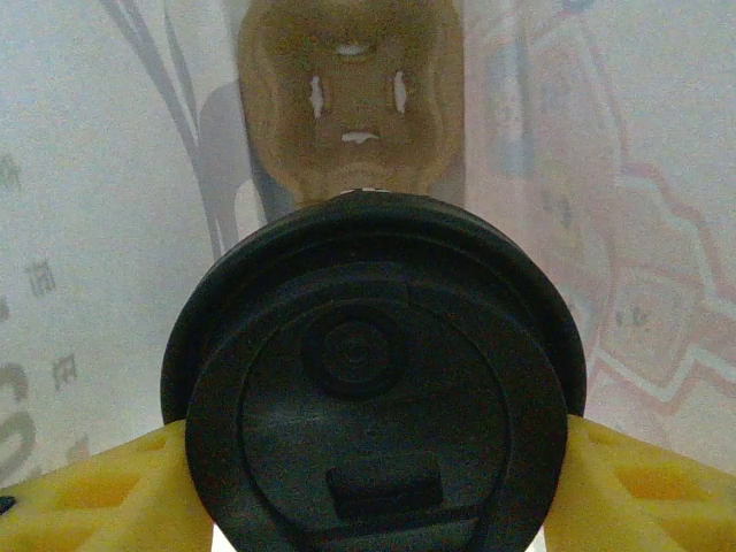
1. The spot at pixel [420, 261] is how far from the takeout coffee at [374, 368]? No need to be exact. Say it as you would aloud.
Two centimetres
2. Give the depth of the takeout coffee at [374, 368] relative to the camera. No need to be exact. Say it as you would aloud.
Eight centimetres
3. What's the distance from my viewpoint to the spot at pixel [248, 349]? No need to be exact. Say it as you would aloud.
Seven centimetres
